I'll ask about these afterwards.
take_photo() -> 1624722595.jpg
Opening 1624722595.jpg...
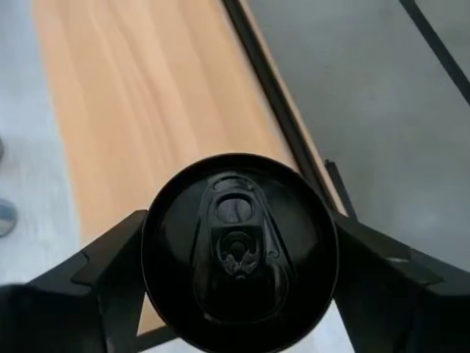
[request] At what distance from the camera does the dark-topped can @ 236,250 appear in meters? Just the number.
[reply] 0.088
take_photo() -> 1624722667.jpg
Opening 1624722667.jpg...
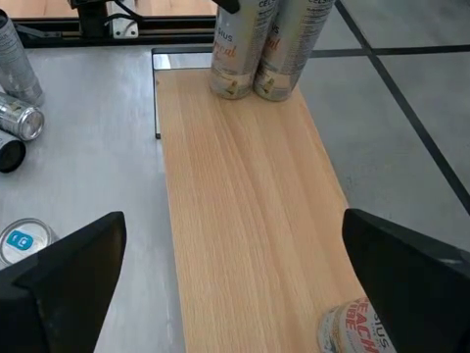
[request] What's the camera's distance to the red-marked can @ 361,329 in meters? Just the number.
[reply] 0.225
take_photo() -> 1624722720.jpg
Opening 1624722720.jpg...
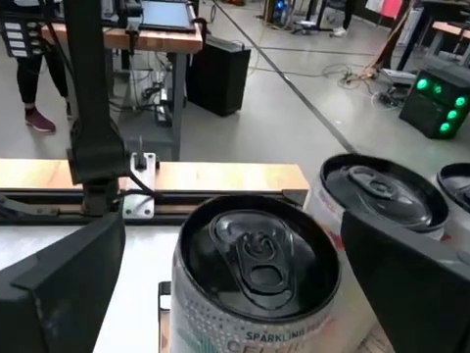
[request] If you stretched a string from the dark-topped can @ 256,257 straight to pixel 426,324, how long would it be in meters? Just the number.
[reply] 0.054
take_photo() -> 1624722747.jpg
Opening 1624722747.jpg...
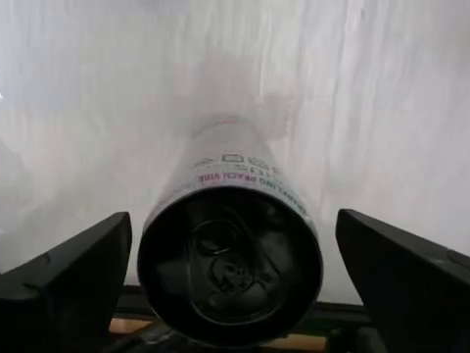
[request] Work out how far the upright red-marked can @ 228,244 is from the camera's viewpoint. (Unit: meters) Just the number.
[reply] 0.095
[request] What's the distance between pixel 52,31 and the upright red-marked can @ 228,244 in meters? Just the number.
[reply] 0.215
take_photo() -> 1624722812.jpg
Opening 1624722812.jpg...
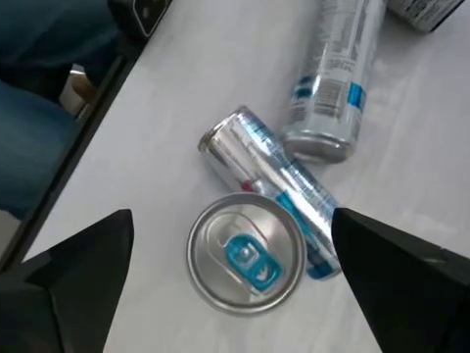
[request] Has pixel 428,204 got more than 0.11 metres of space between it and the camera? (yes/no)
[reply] yes
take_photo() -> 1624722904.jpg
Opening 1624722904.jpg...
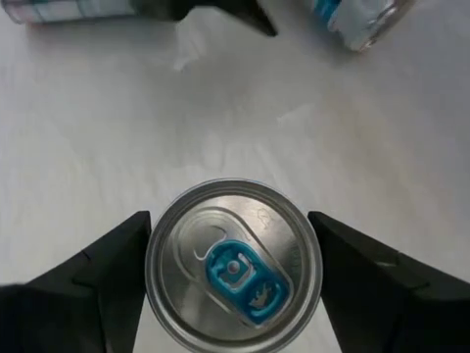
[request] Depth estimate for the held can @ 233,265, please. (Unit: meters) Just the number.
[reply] 0.097
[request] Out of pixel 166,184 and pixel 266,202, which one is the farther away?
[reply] pixel 166,184
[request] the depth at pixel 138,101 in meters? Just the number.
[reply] 0.264
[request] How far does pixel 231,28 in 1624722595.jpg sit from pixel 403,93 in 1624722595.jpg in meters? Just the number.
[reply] 1.396
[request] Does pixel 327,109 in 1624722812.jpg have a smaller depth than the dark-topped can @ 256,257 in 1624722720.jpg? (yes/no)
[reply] no
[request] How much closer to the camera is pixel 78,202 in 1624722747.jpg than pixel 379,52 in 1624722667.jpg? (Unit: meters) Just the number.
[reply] 1.903
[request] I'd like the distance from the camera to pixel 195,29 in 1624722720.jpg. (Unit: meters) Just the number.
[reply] 1.657
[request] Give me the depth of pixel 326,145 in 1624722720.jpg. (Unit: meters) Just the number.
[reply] 2.582
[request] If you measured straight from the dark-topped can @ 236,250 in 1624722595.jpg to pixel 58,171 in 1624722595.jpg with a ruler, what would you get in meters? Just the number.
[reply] 0.414
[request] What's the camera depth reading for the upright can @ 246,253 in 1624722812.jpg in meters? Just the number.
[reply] 0.141
